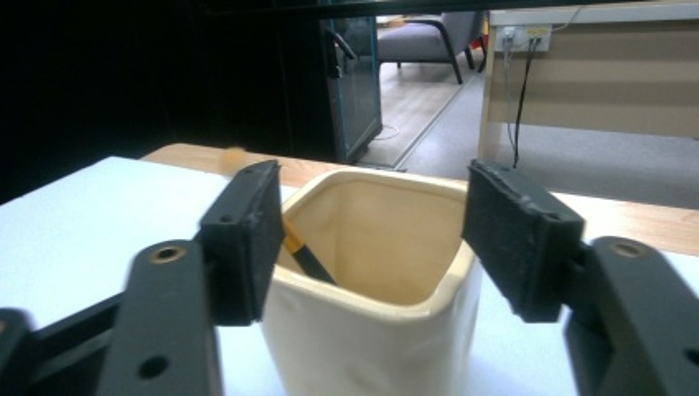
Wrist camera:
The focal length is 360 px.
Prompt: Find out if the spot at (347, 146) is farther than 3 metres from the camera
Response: no

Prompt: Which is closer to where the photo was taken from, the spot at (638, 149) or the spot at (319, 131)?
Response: the spot at (319, 131)

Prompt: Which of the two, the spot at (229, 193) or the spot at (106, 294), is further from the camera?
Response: the spot at (106, 294)

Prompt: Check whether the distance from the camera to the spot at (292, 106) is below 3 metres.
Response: yes

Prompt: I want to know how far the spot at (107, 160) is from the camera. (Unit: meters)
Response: 0.54 metres

